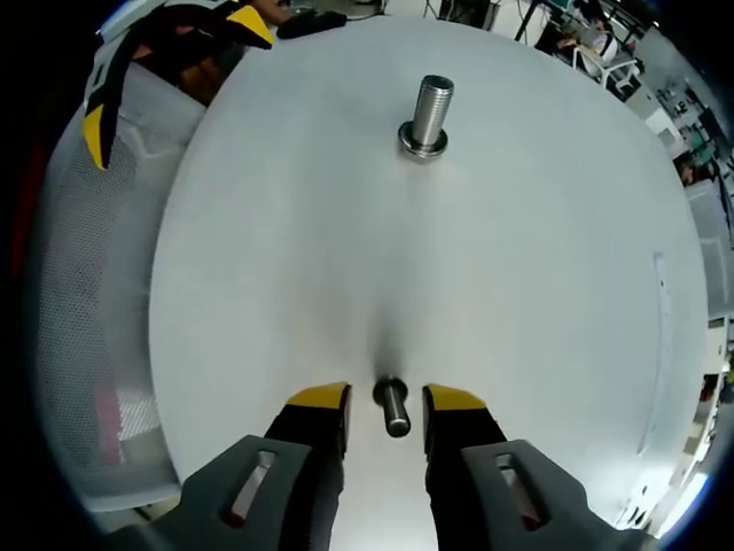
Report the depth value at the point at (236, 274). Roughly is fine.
14 centimetres
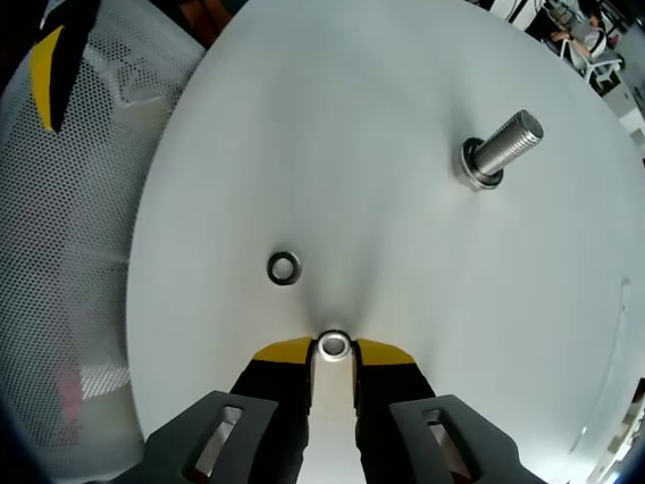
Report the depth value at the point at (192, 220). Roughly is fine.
14 centimetres
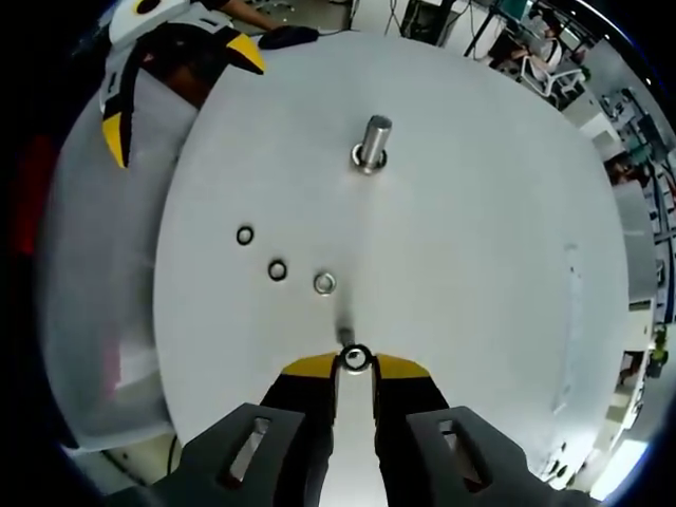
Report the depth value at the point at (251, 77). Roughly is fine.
23 centimetres
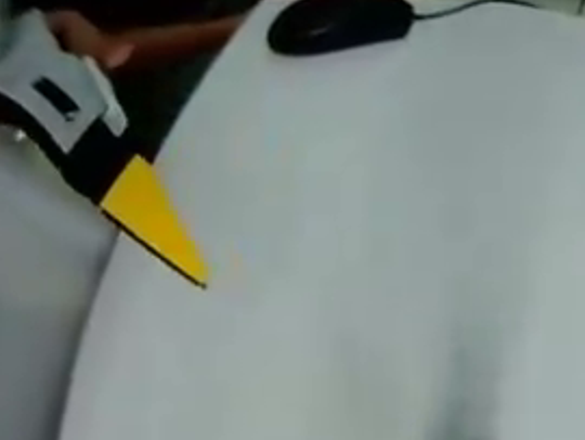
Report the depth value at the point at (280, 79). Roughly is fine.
33 centimetres
